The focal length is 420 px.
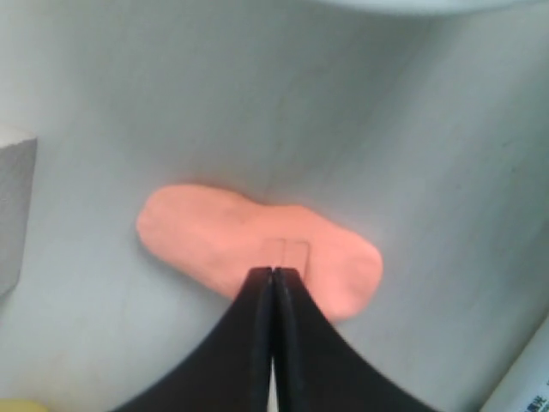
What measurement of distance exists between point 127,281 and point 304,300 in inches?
3.35

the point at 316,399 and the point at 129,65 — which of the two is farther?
the point at 129,65

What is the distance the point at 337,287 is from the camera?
0.433ft

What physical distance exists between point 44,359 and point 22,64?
11.6 cm

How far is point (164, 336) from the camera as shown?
0.161 m

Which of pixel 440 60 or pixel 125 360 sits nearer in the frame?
pixel 440 60

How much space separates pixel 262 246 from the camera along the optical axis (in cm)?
13.1

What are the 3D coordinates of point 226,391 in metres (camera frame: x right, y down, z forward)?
(-0.007, 0.030, 0.062)

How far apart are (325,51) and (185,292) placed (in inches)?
3.76

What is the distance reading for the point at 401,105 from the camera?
0.123 m

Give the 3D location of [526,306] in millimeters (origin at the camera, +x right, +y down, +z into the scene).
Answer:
(82, 39, 137)

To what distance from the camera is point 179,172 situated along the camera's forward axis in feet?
0.455

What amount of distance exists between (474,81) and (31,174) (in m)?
0.143

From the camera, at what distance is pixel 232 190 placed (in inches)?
5.43

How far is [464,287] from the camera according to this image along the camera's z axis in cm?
13.8

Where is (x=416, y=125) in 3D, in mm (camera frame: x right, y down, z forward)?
(42, -18, 124)

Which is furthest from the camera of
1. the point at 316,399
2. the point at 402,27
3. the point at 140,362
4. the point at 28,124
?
the point at 140,362

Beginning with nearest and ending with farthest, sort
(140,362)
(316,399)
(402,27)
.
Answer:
(316,399)
(402,27)
(140,362)

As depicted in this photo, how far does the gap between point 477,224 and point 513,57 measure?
0.049m

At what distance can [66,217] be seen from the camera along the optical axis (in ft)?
0.494

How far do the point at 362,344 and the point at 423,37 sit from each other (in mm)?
103

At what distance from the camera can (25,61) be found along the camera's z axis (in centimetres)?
13.4

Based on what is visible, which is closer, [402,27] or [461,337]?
[402,27]
